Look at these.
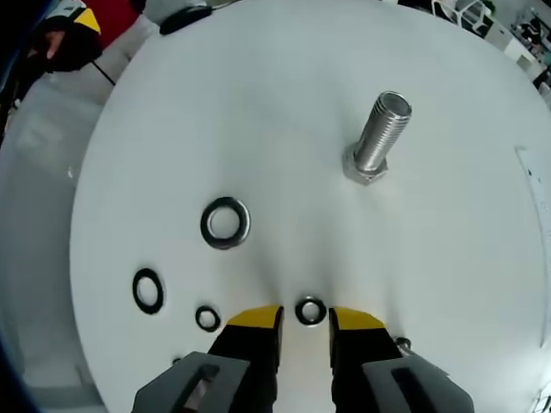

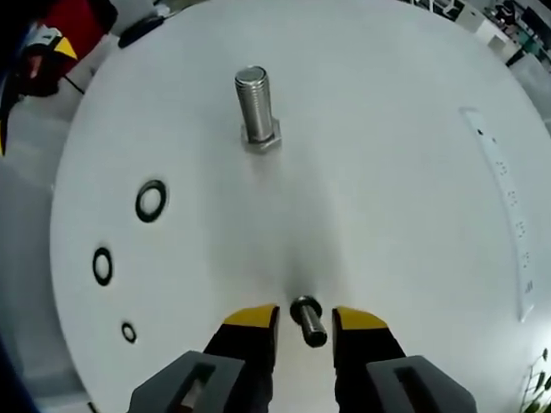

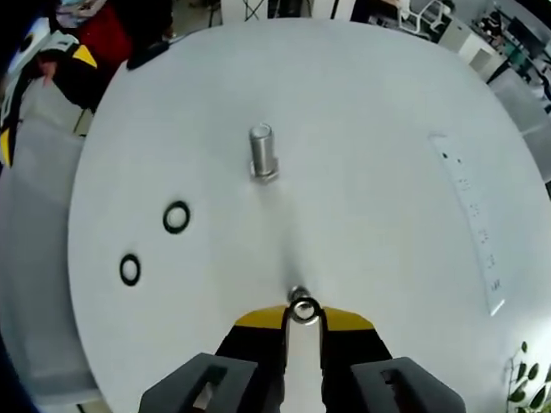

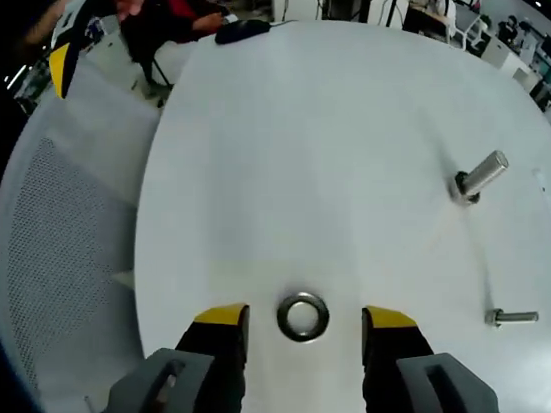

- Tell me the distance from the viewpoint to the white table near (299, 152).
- 17.5 cm.
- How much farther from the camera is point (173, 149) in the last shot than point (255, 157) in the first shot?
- 4.3 cm.
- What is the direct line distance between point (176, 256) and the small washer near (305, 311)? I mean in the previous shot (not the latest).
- 14.1 cm.
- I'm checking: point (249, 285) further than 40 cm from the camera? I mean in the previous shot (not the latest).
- No.
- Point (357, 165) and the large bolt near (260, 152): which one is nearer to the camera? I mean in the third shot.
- The large bolt near (260, 152).
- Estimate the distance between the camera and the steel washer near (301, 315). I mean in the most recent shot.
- 12.4 cm.
